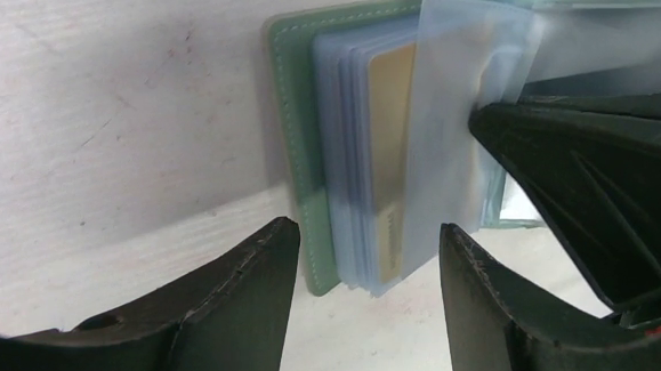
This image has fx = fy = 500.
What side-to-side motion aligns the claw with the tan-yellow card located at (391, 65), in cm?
0.7 cm right.
